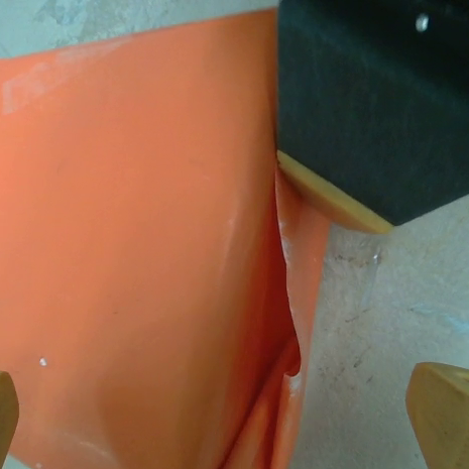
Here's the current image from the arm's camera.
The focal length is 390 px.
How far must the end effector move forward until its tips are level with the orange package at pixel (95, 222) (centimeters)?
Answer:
4.5 cm
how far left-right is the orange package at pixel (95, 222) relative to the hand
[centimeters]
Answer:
left 3.6 cm
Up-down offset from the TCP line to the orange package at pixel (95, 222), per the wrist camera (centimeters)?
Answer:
up 2.2 cm
